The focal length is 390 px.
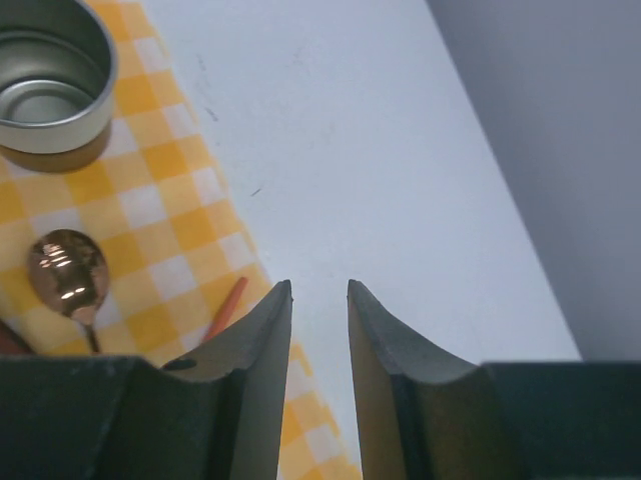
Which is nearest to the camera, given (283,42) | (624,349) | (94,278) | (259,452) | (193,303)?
(259,452)

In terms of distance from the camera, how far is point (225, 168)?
0.969 feet

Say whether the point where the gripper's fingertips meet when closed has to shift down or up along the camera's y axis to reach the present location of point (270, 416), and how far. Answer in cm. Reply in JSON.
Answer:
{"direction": "down", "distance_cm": 2.2}

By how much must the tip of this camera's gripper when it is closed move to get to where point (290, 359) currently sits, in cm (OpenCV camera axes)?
(-2.1, 6.7, 14.0)

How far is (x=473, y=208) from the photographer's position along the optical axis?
1.356 feet

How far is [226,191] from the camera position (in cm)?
29.2

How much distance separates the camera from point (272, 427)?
3.62 inches

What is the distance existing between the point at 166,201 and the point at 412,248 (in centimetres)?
21.7

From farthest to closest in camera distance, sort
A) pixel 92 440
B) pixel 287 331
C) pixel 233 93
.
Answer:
pixel 233 93
pixel 287 331
pixel 92 440

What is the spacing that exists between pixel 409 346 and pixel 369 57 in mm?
363

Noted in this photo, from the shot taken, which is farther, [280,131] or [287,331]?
[280,131]

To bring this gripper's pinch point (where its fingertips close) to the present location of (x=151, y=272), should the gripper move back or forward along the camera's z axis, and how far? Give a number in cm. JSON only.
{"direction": "forward", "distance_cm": 10.7}

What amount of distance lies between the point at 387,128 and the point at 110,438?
14.88 inches

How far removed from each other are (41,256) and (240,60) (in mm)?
208

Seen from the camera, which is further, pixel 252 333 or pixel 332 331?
pixel 332 331

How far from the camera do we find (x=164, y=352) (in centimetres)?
25.2

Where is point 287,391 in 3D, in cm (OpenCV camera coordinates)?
(-2.5, 10.7, 28.4)

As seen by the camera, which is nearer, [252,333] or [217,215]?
[252,333]

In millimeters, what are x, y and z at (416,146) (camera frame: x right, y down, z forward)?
(95, -99, 390)

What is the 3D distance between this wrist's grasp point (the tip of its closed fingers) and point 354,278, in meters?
0.183

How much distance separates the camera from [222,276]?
277 millimetres

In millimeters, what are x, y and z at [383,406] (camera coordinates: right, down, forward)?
(10, 26, 63)

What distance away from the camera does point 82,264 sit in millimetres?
221

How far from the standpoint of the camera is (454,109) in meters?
0.427

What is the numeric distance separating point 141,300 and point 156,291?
0.035ft

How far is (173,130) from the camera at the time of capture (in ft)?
0.914

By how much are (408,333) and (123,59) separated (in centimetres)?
28.2
